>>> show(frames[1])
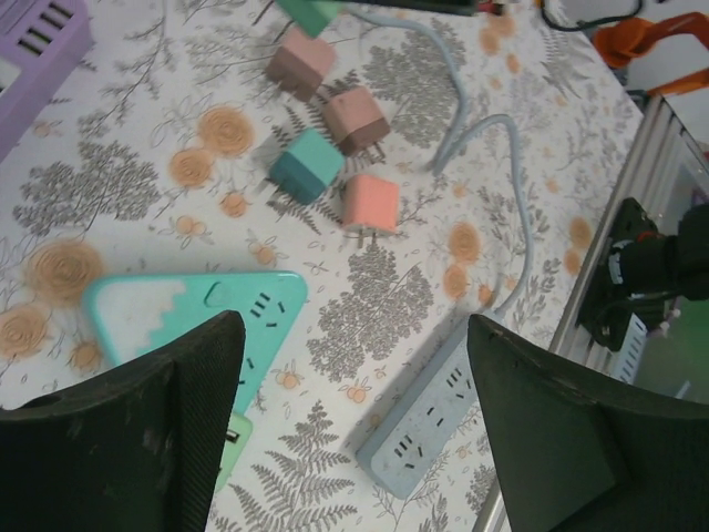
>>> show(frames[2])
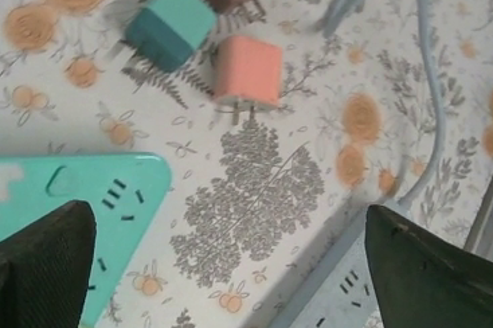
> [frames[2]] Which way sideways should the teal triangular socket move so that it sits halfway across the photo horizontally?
right
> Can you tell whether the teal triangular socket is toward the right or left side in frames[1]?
left
